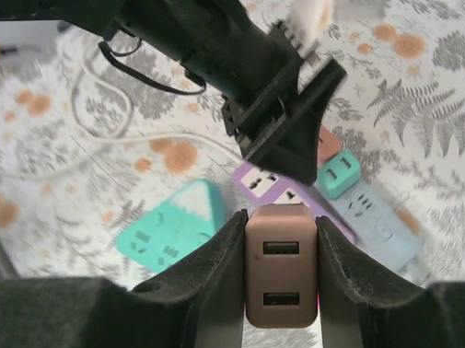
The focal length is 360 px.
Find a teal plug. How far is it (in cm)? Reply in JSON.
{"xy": [339, 174], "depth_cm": 35.6}
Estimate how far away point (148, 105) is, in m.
0.532
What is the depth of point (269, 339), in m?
0.379
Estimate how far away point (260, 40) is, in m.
0.261
